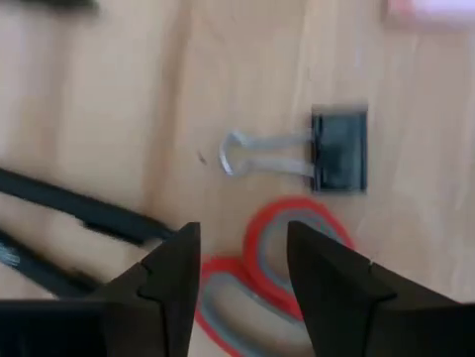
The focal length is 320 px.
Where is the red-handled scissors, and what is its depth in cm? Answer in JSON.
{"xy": [245, 272], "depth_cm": 13.4}
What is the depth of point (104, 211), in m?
0.13
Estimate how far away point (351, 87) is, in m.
0.13
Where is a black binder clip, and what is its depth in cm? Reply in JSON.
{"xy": [333, 169], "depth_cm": 12.6}
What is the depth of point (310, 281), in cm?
8.5
